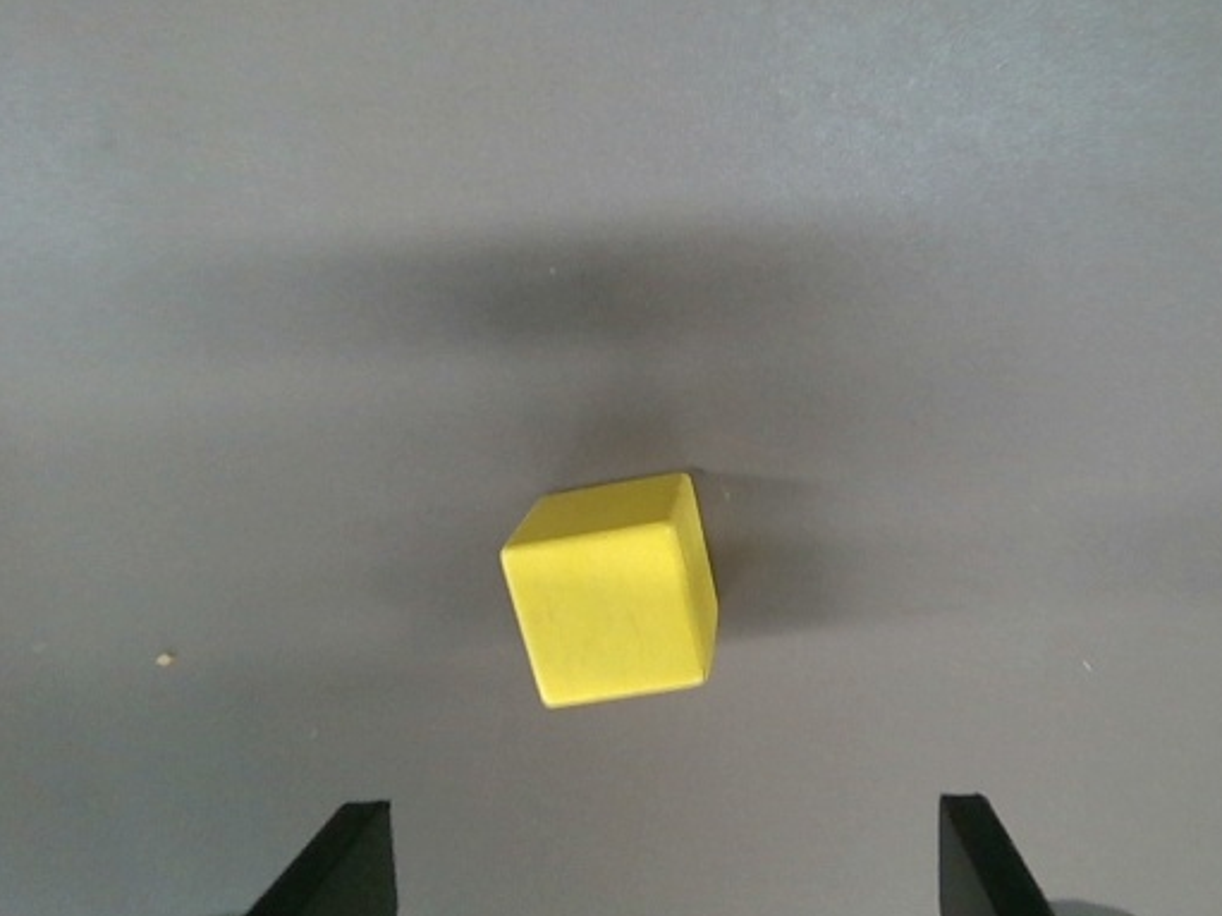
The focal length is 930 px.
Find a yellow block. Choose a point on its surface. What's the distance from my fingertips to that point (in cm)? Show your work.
Where the fingertips would meet: at (667, 814), depth ≈ 16.4 cm
Yellow block: at (608, 570), depth ≈ 25.4 cm
Forward = object depth - fingertip depth = 25.4 - 16.4 = 9.0 cm
Right of the fingertips ≈ -2.2 cm
Down from the fingertips ≈ -3.4 cm
Distance = sqrt(forward^2 + right^2 + down^2) = sqrt(9.0^2 + (-2.2)^2 + (-3.4)^2) = 9.9 cm
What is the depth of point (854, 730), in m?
0.314
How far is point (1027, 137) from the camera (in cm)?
25.5
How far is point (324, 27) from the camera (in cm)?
25.7
